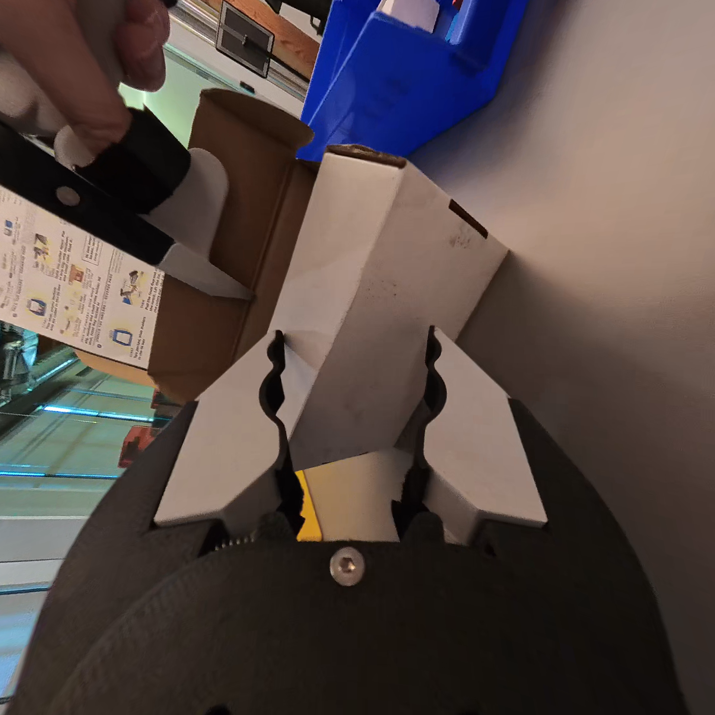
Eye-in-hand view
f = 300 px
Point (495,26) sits 190 mm from the camera.
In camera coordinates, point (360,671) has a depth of 40 mm.
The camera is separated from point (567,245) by 147 mm.
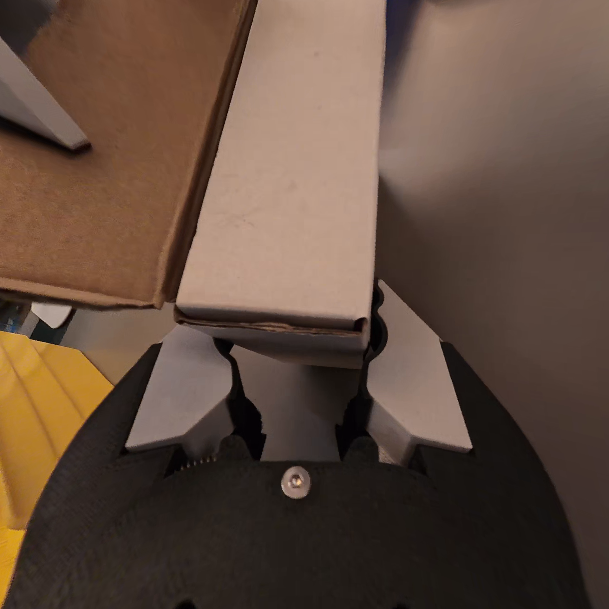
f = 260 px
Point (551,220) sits 132 mm from the camera.
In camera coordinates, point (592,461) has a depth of 100 mm.
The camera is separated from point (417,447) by 61 mm.
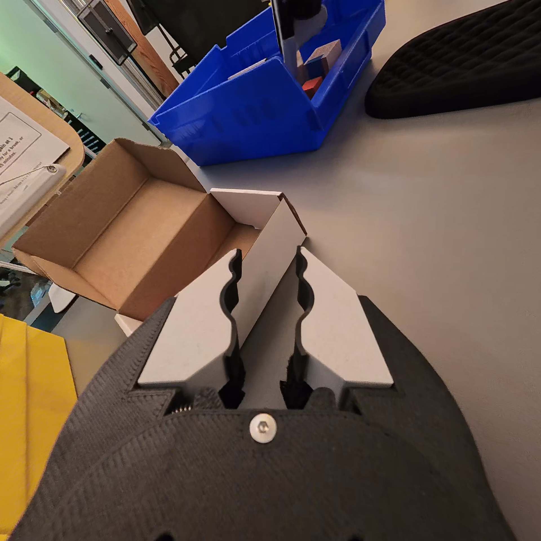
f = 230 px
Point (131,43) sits 1865 mm from the camera.
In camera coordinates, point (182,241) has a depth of 237 mm.
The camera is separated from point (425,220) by 166 mm.
